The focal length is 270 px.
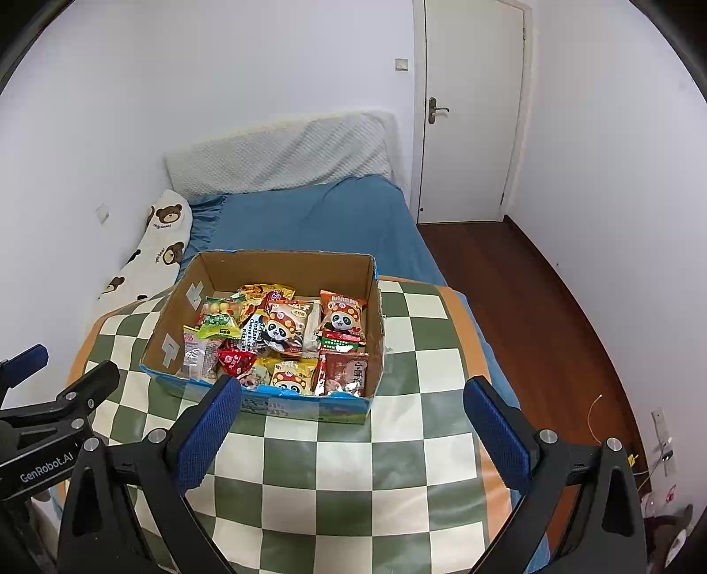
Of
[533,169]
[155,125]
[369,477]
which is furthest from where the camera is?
[533,169]

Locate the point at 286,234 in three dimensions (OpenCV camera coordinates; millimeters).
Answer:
(-333, -313, 1296)

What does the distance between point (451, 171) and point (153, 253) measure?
6.814ft

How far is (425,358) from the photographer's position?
0.439 metres

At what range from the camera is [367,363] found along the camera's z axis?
40.3cm

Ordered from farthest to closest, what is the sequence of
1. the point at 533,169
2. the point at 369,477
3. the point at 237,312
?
the point at 533,169
the point at 237,312
the point at 369,477

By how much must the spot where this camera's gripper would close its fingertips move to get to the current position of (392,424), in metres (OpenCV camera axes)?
(0.057, 0.154, 0.246)

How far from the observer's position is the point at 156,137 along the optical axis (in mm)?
1220

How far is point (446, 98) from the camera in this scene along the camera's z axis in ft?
4.613

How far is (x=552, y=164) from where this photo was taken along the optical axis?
140.2 centimetres

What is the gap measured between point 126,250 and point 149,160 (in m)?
0.646

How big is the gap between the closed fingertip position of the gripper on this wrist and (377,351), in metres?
0.241

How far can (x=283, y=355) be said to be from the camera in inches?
16.56

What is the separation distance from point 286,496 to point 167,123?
2.059 m

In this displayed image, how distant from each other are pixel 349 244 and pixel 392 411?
918 millimetres

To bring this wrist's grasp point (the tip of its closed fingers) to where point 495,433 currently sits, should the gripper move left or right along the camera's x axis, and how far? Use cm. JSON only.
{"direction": "right", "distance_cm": 5.1}

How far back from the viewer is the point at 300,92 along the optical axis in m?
1.306

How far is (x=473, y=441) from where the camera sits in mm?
346

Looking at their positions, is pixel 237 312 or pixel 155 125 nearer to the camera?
pixel 237 312

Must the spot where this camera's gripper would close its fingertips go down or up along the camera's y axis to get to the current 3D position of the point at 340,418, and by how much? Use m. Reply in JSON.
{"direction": "down", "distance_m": 0.131}

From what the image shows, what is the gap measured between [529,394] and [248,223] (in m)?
1.779

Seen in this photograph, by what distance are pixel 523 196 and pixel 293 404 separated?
235.7 cm

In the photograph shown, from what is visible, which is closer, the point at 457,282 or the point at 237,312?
the point at 237,312

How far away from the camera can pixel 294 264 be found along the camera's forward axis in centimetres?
47.5

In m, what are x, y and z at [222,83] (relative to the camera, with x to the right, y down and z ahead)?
(-0.819, -1.336, 1.146)

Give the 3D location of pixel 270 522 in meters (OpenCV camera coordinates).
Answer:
(-0.120, 0.326, 0.279)

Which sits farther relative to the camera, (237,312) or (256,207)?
(256,207)
